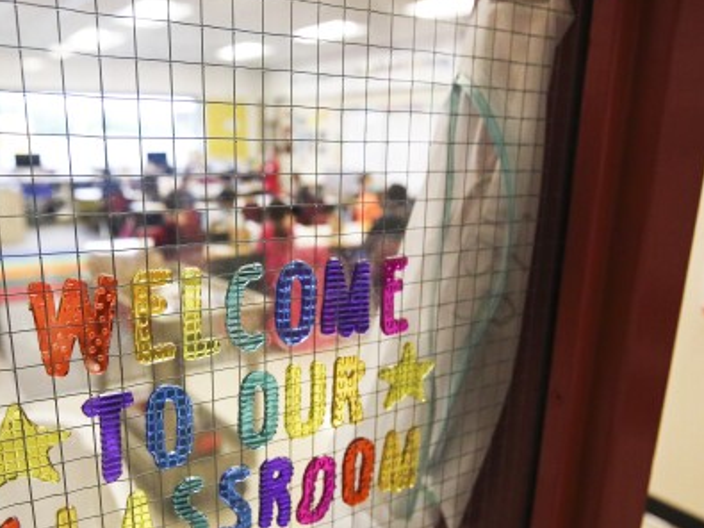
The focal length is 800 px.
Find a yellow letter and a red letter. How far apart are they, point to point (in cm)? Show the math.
Yellow letter: at (145, 314), depth ≈ 38.0 cm
Red letter: at (73, 323), depth ≈ 36.2 cm
Difference across the image ≈ 2.8 cm
Depth difference = 38.0 - 36.2 = 1.8 cm
Distance = √(difference across the image² + depth difference²) = √(2.8² + 1.8²) = 3.3 cm
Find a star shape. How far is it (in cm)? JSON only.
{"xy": [16, 452], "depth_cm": 36.0}
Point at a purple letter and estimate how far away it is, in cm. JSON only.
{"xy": [109, 429], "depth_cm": 38.4}
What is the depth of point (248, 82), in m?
0.391
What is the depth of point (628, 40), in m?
0.481
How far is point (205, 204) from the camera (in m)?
0.394
